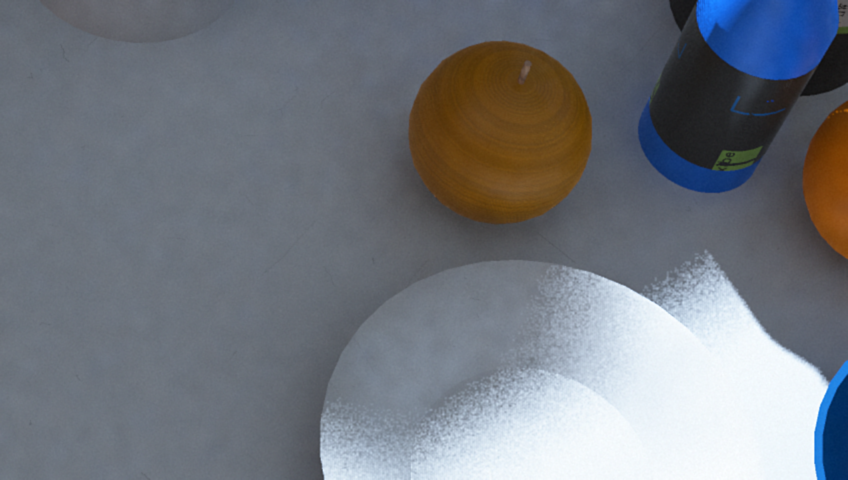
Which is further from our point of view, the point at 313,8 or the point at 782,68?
the point at 313,8

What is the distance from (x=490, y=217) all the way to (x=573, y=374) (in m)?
0.062

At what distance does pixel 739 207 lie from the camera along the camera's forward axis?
748mm

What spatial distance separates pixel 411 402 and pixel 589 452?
0.208 ft

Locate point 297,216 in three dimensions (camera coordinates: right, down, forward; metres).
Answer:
(-0.045, -0.008, 0.705)

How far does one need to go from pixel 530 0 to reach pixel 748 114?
11.7 centimetres

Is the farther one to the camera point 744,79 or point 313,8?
point 313,8

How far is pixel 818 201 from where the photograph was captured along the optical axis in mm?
718

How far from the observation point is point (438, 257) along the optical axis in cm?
70.8

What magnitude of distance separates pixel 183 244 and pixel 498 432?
0.419ft

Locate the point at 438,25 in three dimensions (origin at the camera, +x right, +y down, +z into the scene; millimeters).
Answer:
(6, -83, 767)

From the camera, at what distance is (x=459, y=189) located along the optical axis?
0.685 m

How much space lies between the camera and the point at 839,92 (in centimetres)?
79.1

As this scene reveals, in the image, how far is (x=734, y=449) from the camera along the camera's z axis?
66.7 centimetres

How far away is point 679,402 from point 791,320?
0.070 m

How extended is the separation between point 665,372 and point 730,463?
0.130ft

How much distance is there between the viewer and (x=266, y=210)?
70.4 centimetres

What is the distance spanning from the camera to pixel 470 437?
0.666 m

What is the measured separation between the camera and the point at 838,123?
716mm

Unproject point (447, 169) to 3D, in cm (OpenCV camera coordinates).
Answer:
(0.8, -2.4, 68.3)
